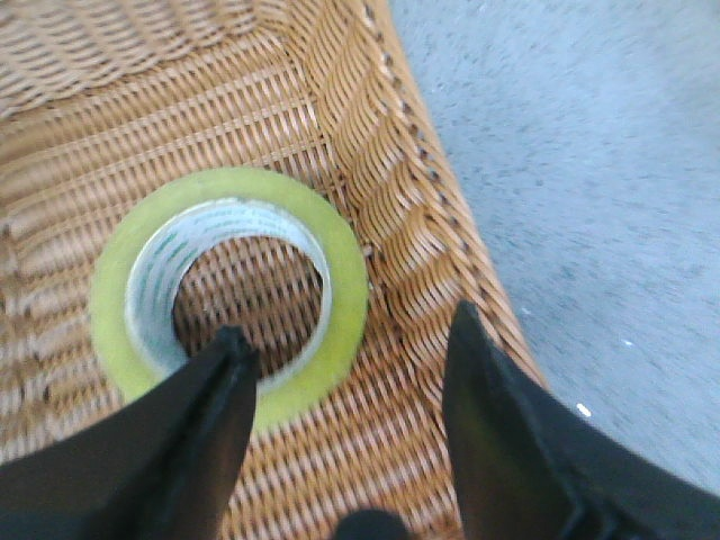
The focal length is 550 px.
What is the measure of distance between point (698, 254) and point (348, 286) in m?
0.192

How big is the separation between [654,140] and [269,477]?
264 mm

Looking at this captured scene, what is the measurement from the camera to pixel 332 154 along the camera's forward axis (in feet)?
0.953

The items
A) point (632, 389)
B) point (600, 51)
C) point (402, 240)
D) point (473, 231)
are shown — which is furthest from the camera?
point (600, 51)

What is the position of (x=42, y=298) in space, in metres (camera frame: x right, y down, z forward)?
(-0.158, 0.027, 0.276)

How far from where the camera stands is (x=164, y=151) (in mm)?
291

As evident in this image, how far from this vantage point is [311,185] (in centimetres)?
28.8

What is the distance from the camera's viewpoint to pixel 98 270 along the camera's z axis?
0.225 m

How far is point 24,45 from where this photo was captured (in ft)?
0.883

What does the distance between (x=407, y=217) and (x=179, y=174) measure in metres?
0.125

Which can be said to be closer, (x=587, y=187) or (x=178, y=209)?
(x=178, y=209)

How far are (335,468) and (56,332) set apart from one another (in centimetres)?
15.1

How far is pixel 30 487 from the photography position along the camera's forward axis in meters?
0.063

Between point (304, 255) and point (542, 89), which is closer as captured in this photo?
point (304, 255)

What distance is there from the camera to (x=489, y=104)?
310 mm

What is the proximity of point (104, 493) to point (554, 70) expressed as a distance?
1.026 ft

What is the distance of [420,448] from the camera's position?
25.7 cm

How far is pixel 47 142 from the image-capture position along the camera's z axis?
29.5 centimetres

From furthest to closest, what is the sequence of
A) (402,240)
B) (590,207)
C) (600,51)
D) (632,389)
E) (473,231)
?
1. (600,51)
2. (590,207)
3. (632,389)
4. (402,240)
5. (473,231)

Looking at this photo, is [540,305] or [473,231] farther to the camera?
[540,305]

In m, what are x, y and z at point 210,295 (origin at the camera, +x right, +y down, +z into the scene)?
(-0.074, 0.025, 0.272)

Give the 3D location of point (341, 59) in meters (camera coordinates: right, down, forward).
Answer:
(-0.009, -0.089, 0.265)
